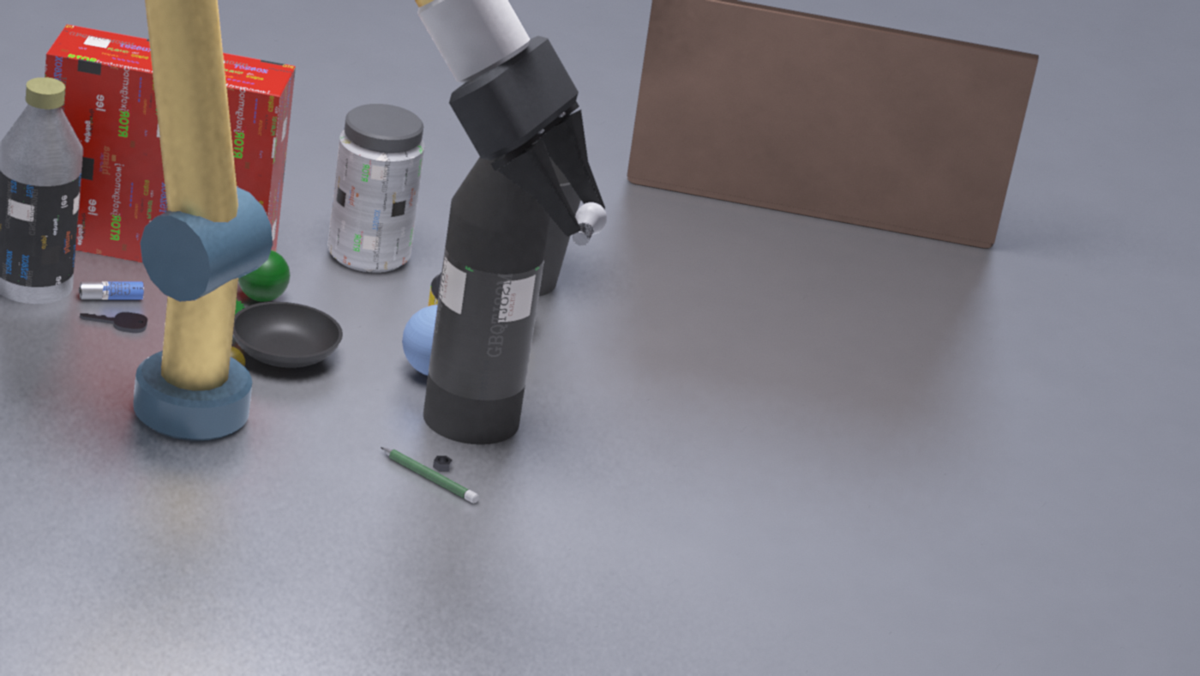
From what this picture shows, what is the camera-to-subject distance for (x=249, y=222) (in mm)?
2532

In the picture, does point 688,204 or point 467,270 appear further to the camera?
point 688,204

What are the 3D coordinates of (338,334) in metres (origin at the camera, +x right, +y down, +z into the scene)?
(-0.208, -0.002, 2.707)

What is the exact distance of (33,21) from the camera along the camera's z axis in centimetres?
318.7

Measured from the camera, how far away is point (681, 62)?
2.965 metres

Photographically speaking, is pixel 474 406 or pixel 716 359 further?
pixel 716 359

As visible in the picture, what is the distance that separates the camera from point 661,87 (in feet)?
9.800

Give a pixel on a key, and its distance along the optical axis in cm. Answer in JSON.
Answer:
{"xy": [121, 321], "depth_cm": 271.1}

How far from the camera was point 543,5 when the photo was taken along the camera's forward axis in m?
3.384

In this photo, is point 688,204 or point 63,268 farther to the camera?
point 688,204

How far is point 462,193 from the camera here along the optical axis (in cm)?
255.5

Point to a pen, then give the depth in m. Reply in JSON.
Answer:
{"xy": [431, 474], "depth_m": 2.569}

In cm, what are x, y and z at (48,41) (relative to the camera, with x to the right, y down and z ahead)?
(-51.0, -27.4, 315.2)

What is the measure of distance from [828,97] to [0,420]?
2.659 ft

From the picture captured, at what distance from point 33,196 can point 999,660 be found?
0.838m

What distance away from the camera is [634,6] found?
3414 mm

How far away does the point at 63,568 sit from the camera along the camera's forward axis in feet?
7.884

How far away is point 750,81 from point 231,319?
2.009 feet

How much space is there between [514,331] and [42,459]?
0.366m
